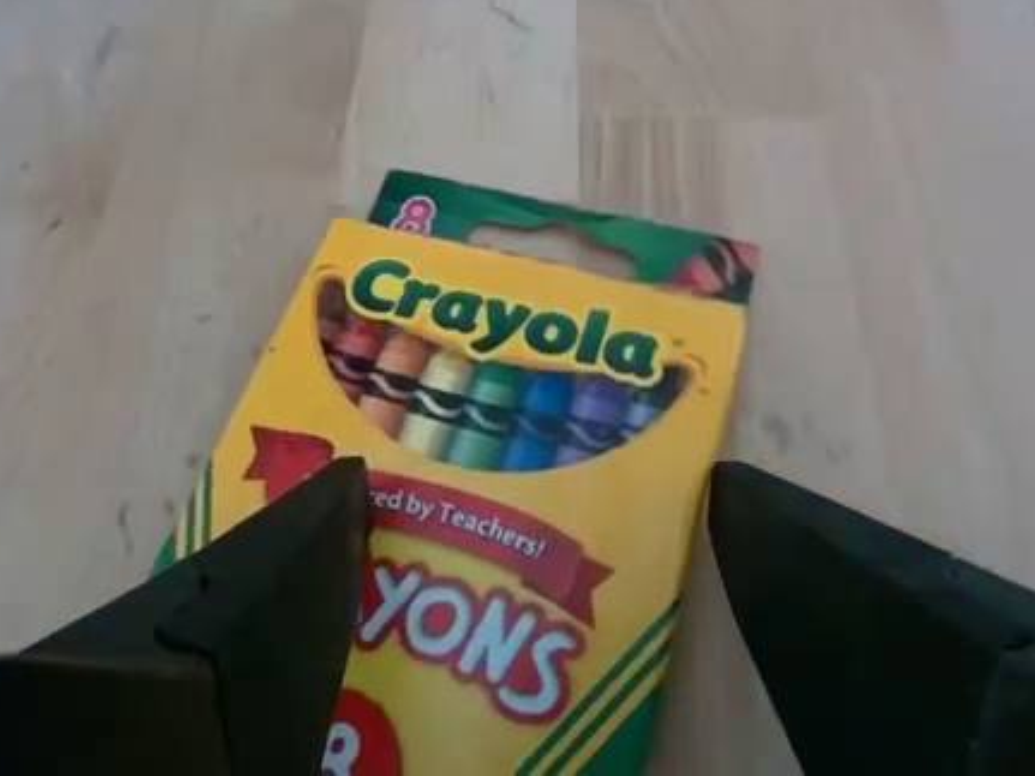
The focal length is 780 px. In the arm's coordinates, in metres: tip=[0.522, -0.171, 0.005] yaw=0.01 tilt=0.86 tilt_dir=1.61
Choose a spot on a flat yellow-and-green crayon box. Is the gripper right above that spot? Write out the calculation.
Flat yellow-and-green crayon box: at (498, 488)
Spot straight below the gripper: (539, 487)
Gap right in the image: about -0.006 m
Gap up in the image: about -0.003 m
Image right, in the arm's axes = (cos(yaw), sin(yaw)) = (cos(0.01), sin(0.01)) = (1.000, 0.010)
Image up, in the arm's axes = (-sin(yaw), cos(yaw)) = (-0.010, 1.000)
Move = gap right * image right + gap up * image up = -0.006 * (1.000, 0.010) + (-0.003) * (-0.010, 1.000) = (-0.006, -0.003) m
Target = tip + move = (0.522, -0.171) + (-0.006, -0.003) = (0.516, -0.174) m
Distance to move = sqrt((-0.006)^2 + (-0.003)^2) = 0.007 m
Lined up (within 0.02 m)? 0.007 < 0.02, so yes
